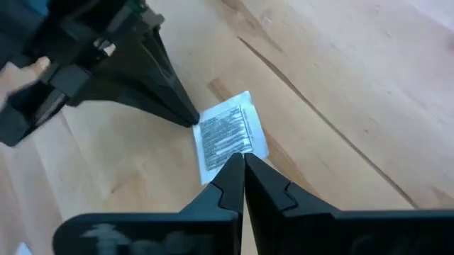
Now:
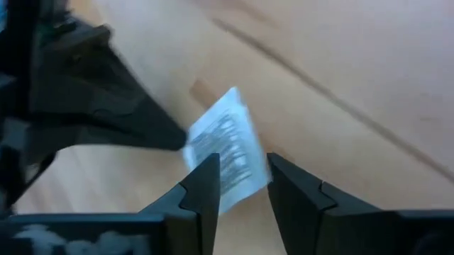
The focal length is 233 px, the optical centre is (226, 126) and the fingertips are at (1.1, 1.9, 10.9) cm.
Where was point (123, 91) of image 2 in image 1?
[163, 70]
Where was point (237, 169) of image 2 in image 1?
[241, 146]
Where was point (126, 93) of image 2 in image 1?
[165, 72]
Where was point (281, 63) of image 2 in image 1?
[286, 82]
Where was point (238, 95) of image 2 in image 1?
[250, 97]
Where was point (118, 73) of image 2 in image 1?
[163, 54]
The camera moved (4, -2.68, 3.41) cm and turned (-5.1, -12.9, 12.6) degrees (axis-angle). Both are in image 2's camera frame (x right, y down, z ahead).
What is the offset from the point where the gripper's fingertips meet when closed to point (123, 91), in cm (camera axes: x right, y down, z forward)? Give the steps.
In image 1: (163, 70)
Lens distortion: small
With the camera's turn undone = (163, 70) rotated by (5.1, 12.9, -12.6) degrees = (203, 60)
Disparity in x = 203 − 123 = 80 px
Pixels from centre = 203 − 226 = -23 px
Depth = (focal length × move right − pixels from centre × move ahead) ÷ disparity = (233 × 4 − (-23) × 3.41) ÷ 80 = (932 − (-78.43)) ÷ 80 = 1010.43 ÷ 80 = 12.6 cm
Right of the camera = (x − centre x) × depth ÷ focal length = (123 − 226) × 12.6 ÷ 233 = -5.6 cm
Down from the camera = (y − centre y) × depth ÷ focal length = (91 − 126) × 12.6 ÷ 233 = -1.9 cm
From the fingertips = (right, down, depth) − fingertips = (-5.6, -1.9, 12.6) − (1.1, 1.9, 10.9) = (-6.7, -3.8, 1.7) cm
Between the fingers? no
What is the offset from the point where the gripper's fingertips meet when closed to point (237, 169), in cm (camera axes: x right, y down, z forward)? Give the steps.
In image 1: (241, 146)
Lens distortion: small
With the camera's turn undone = (241, 146) rotated by (5.1, 12.9, -12.6) degrees = (297, 116)
Disparity in x = 297 − 237 = 60 px
Pixels from centre = 297 − 226 = 71 px
Depth = (focal length × move right − pixels from centre × move ahead) ÷ disparity = (233 × 4 − 71 × 3.41) ÷ 60 = (932 − 242.11) ÷ 60 = 689.89 ÷ 60 = 11.5 cm
Right of the camera = (x − centre x) × depth ÷ focal length = (237 − 226) × 11.5 ÷ 233 = 0.5 cm
Down from the camera = (y − centre y) × depth ÷ focal length = (169 − 126) × 11.5 ÷ 233 = 2.1 cm
From the fingertips = (right, down, depth) − fingertips = (0.5, 2.1, 11.5) − (1.1, 1.9, 10.9) = (-0.6, 0.2, 0.6) cm
Between the fingers? yes
